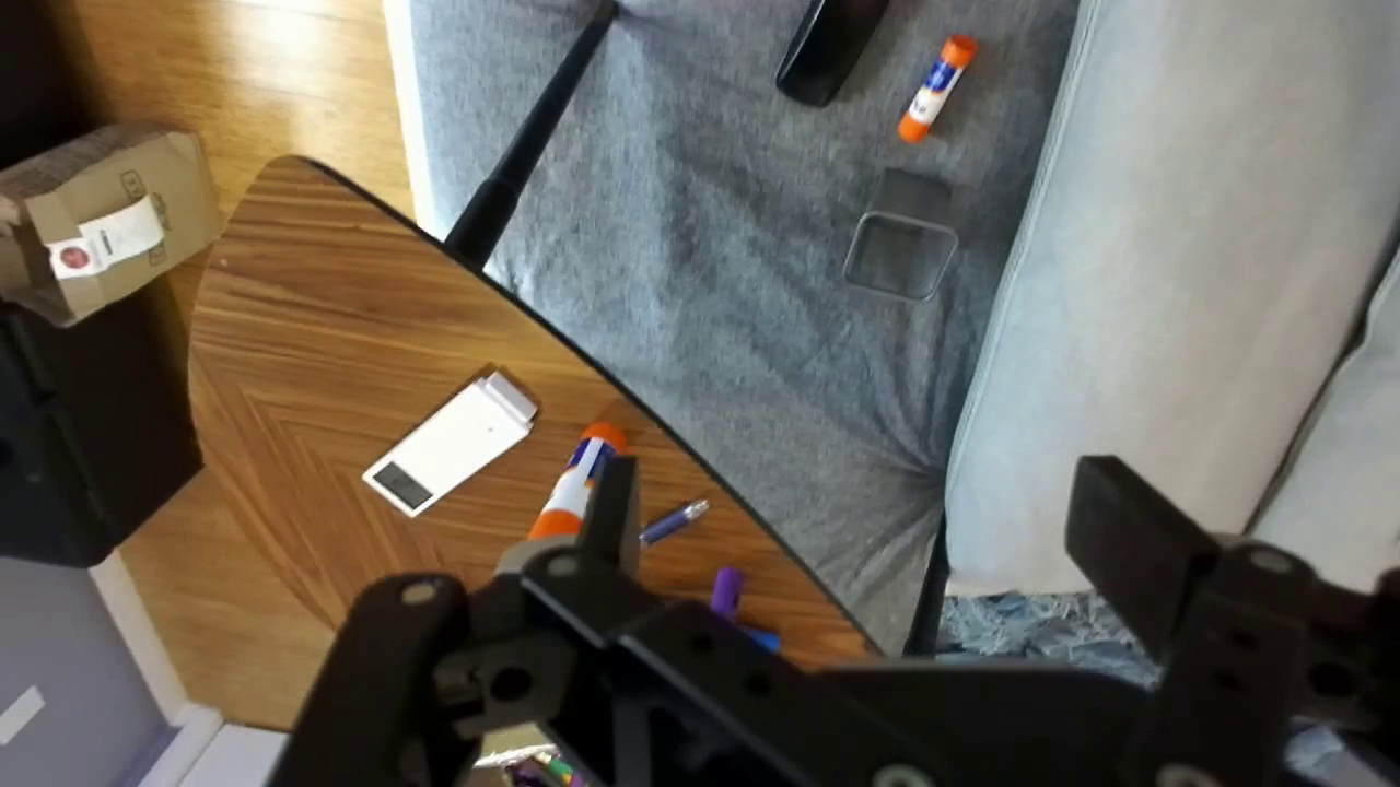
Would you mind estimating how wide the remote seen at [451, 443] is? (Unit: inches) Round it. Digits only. 2
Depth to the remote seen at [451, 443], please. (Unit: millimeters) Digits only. 498
